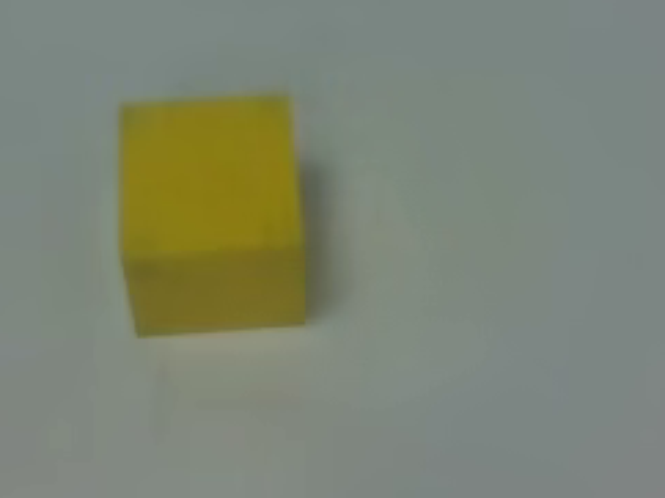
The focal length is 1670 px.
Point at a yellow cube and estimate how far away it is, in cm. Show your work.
Position in the image: (212, 262)
Opposite edges: (203, 99), (218, 330)
Apparent size = √((218 - 203)² + (330 - 99)²) = 231 px
Physical size ≈ 5.4 cm
Distance from the camera = focal length · physical size / apparent size = 1670 · 5.4 / 231 = 39.0 cm
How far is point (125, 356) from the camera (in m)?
0.393
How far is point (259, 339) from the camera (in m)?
0.393
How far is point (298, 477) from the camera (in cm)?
37.2
